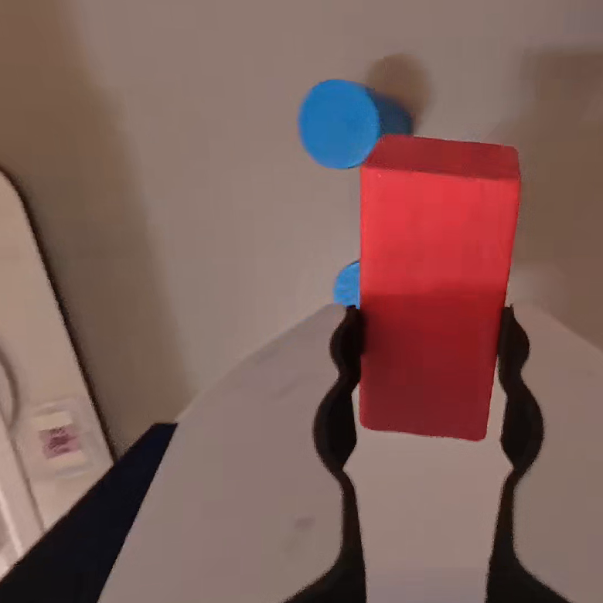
Identify the one closer to the camera: pixel (391, 171) or pixel (118, 437).
Pixel (391, 171)
please estimate depth for pixel (284, 353)
(in cm)
11.1 centimetres
Which object has the greater depth, pixel (68, 315) or pixel (558, 439)?
Pixel (68, 315)
From the camera, how far is pixel (444, 415)? (in cm)
13.6 centimetres
So how far is pixel (558, 439) from pixel (68, 315)? (in cm)
32.2 centimetres
Estimate how far from the lens pixel (50, 400) is. (in cm)
37.7 centimetres
